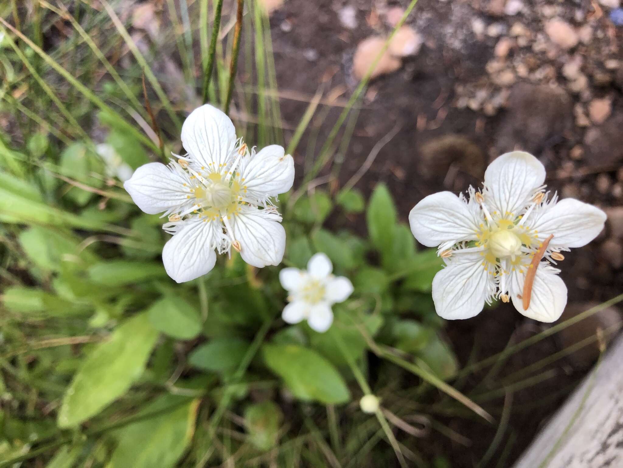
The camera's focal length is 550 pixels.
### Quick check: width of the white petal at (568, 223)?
6 millimetres

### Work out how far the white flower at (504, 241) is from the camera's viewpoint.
73 millimetres

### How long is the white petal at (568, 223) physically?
10 millimetres

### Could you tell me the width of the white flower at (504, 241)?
24 millimetres

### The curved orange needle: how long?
10 millimetres

